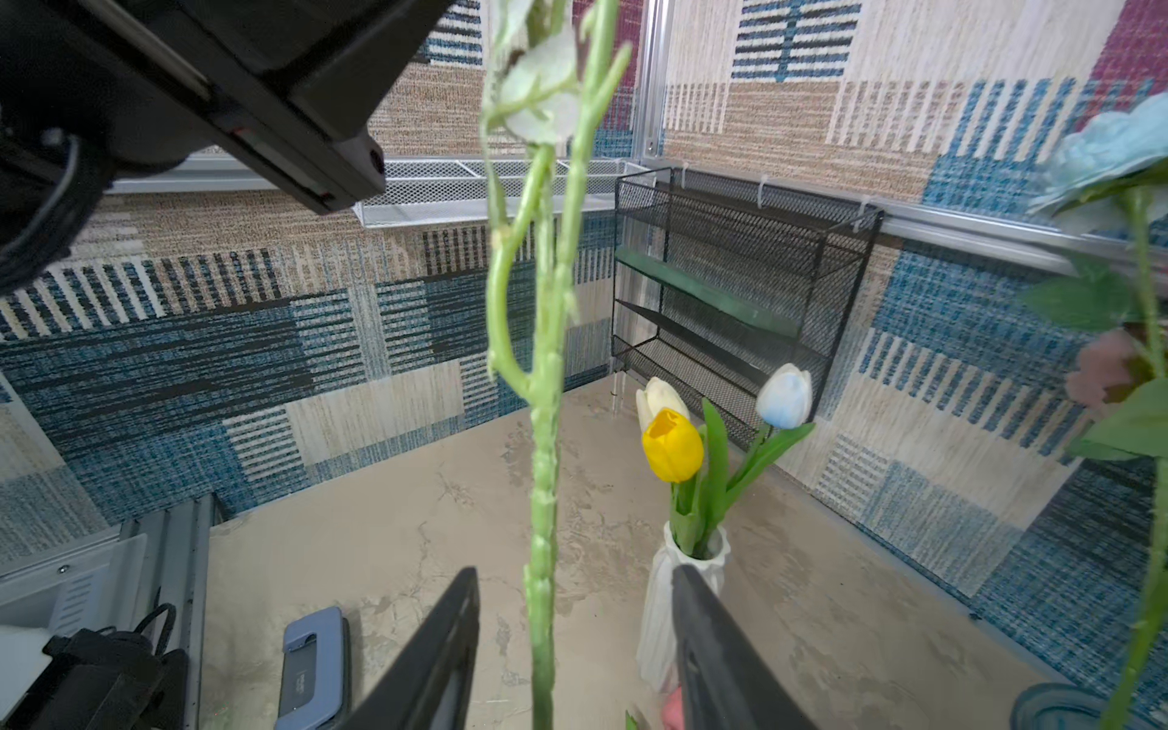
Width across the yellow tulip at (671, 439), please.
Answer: 39 millimeters wide.
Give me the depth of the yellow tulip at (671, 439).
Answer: Roughly 225 millimeters.
